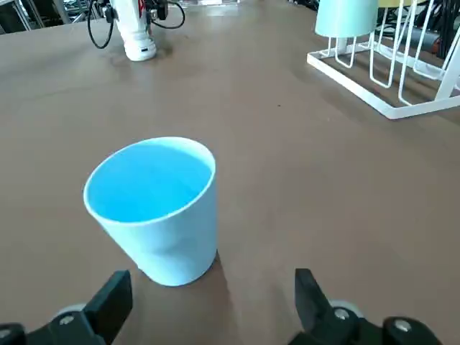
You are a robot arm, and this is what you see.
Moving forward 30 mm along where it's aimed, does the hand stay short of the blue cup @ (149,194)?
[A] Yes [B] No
A
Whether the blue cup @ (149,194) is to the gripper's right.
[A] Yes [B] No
B
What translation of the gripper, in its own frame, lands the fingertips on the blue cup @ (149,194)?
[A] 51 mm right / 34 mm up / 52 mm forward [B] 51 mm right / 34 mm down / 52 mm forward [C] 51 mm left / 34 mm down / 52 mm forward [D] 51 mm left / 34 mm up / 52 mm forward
D
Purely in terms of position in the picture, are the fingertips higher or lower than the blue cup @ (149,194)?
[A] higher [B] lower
B
